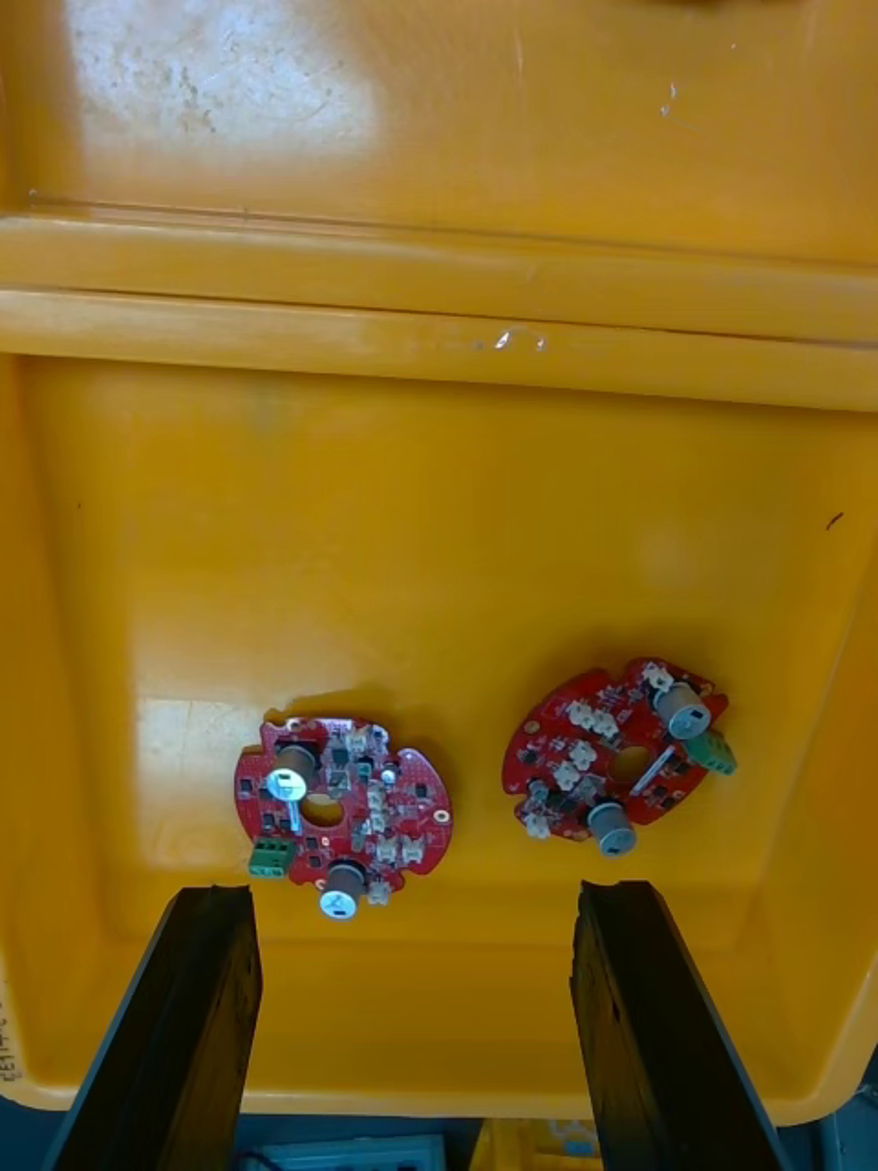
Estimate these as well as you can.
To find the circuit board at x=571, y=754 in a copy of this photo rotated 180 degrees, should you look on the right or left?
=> Left.
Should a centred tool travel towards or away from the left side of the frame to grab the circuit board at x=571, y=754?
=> Away from.
